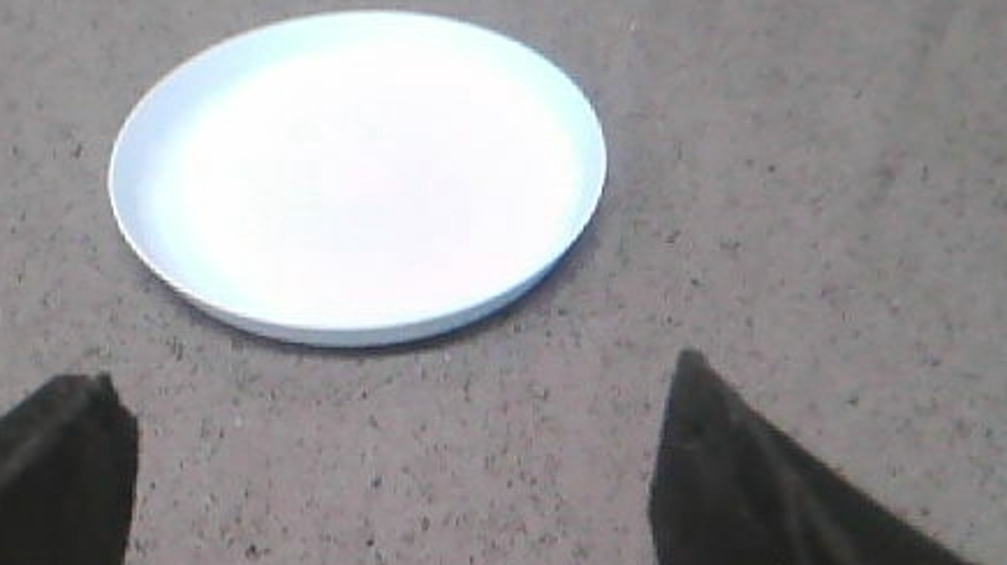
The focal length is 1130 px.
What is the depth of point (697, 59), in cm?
49.1
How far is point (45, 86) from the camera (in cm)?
49.4
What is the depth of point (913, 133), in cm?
44.6
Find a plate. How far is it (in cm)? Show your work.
Position in the image: (357, 172)
Opposite edges: (107, 179), (605, 179)
Size in pixels = 605 - 107 = 498 px
True size ≈ 18.1 cm
Distance = focal length * true size / size in pixels = 1130 * 18.1 / 498 = 41.1 cm
